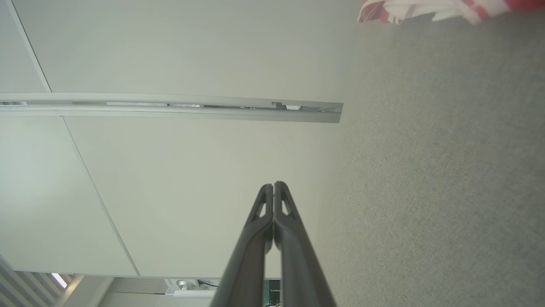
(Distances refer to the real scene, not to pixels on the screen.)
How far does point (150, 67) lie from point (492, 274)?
839mm

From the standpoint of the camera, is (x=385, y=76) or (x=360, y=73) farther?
(x=360, y=73)

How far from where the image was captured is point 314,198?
876 mm

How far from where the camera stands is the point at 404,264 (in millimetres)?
202

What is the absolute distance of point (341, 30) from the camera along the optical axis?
608 millimetres

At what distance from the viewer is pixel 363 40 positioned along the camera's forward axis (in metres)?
0.342

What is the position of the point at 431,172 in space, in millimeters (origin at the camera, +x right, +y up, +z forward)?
(135, -18, 175)

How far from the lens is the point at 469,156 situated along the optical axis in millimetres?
143

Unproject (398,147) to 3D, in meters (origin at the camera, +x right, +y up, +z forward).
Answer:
(0.134, 0.004, 0.221)

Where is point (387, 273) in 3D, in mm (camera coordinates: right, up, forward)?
(128, -135, 228)

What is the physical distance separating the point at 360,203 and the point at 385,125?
116 millimetres

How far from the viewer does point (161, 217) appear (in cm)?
95.5

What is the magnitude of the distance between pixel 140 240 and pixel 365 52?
1.219 metres

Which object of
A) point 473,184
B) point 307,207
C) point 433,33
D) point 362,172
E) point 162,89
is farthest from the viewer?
point 307,207

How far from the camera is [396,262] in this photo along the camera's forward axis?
215 millimetres

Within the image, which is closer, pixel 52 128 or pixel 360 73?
pixel 360 73

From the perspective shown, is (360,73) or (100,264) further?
(100,264)

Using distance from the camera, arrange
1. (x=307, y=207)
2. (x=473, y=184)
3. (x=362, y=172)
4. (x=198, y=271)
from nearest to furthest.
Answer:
(x=473, y=184) < (x=362, y=172) < (x=307, y=207) < (x=198, y=271)

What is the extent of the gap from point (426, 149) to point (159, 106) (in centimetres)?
77.3

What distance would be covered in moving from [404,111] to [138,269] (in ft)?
4.748

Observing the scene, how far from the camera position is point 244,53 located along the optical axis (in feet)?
2.116

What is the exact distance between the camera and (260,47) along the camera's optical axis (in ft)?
2.085

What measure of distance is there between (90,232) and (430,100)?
1407mm
